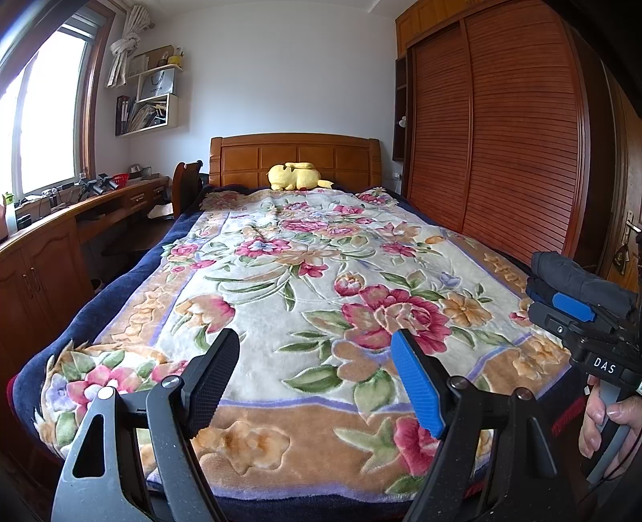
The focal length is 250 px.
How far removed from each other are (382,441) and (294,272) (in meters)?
0.53

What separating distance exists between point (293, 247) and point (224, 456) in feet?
2.40

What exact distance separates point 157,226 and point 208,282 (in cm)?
104.7

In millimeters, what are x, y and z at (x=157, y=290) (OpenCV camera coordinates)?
(-440, 59, 583)

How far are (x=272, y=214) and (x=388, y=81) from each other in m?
1.69

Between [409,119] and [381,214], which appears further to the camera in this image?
[409,119]

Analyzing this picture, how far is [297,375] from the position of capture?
378mm

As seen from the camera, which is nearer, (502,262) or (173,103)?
(502,262)

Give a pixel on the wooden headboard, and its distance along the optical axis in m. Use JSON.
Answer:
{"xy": [295, 155], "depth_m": 1.843}

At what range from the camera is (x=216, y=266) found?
740 millimetres

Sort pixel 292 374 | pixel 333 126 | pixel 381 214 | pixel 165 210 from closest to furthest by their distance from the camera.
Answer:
pixel 292 374 → pixel 381 214 → pixel 165 210 → pixel 333 126

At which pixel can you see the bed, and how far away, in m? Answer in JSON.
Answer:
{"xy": [133, 277], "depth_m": 0.619}

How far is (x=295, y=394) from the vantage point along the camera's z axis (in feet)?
1.12

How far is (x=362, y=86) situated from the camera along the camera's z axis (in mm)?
1700

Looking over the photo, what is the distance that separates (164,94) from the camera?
130.8 cm

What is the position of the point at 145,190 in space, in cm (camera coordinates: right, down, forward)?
(-120.1, -55.3, 137.4)

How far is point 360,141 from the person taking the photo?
188.1 cm

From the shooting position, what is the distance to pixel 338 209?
1.41 m

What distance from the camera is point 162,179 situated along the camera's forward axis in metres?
1.62
